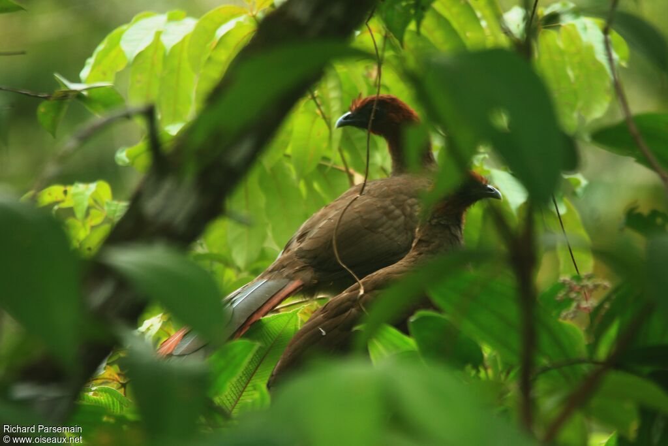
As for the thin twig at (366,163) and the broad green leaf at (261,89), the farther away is the thin twig.
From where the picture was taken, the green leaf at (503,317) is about eighty-five centimetres away.
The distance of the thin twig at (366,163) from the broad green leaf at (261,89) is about thirty-four centimetres.
